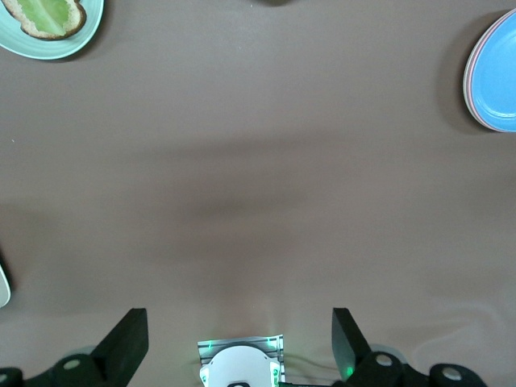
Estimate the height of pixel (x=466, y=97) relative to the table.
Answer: 0.017 meters
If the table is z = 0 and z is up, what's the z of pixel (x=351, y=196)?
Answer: 0.000 meters
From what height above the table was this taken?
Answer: 0.543 meters
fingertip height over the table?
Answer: 0.412 meters
